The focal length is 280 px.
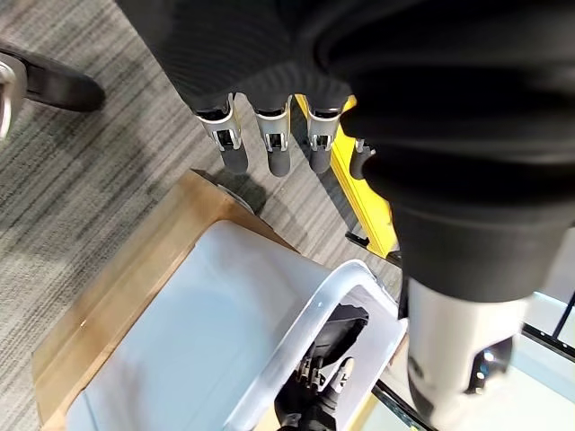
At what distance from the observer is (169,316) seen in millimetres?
441

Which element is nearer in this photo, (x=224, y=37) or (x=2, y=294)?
(x=224, y=37)

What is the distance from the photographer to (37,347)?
596mm

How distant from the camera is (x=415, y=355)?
9.9 centimetres

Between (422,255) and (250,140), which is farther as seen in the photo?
(250,140)

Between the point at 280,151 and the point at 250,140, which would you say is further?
the point at 250,140

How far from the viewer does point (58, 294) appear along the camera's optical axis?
59.5cm

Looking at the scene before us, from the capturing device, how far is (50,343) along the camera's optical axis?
57.7 centimetres

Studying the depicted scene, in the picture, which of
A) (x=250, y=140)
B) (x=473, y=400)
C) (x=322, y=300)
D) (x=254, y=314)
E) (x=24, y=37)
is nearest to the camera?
(x=473, y=400)

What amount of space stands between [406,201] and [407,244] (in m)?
0.015

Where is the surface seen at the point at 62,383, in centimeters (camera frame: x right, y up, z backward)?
(-40.0, -26.4, -48.5)

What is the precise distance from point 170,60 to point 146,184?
638 mm

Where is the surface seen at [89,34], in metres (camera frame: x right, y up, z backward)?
(-0.374, 0.361, -0.512)

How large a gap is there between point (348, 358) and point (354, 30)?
1.690ft

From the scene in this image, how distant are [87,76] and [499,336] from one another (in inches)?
27.77

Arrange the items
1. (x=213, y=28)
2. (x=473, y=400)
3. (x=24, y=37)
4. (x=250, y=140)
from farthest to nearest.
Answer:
(x=250, y=140) > (x=24, y=37) > (x=473, y=400) > (x=213, y=28)

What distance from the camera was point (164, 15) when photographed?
0.203ft

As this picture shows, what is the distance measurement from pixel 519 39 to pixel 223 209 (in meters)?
0.512

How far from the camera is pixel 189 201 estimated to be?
58.7cm

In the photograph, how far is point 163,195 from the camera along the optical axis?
66.2cm

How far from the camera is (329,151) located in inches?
7.12

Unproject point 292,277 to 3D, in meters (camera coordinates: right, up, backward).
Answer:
(-0.002, -0.057, -0.353)

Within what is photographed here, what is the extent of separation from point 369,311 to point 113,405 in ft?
1.451
